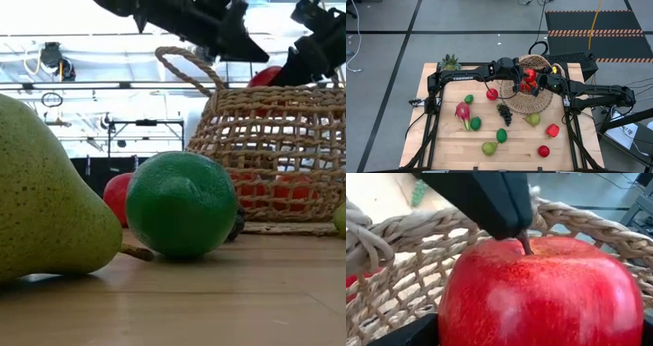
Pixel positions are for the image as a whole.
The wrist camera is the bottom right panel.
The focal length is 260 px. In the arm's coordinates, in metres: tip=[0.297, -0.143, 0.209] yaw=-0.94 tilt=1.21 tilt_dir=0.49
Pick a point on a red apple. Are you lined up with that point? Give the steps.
Red apple: at (541, 325)
Where the gripper would land if it went straight down: (534, 322)
Gap right in the picture ≈ -0.011 m, after correcting for the viewing angle (in raw pixels, the point is right of the landing spot)
Gap up in the picture ≈ -0.022 m
Picture right, in the arm's axes = (cos(yaw), sin(yaw)) = (cos(-0.94), sin(-0.94)) = (0.590, -0.808)
Picture up, in the arm's axes = (-sin(yaw), cos(yaw)) = (0.808, 0.590)
Move = gap right × picture right + gap up × picture up = -0.011 × (0.590, -0.808) + (-0.022) × (0.808, 0.590) = (-0.024, -0.004) m
Target = tip + move = (0.297, -0.143) + (-0.024, -0.004) = (0.273, -0.147) m
Length of the move = √((-0.024)² + (-0.004)²) = 0.024 m
Lined up (within 0.02 m)? 0.024 ≥ 0.02, so no
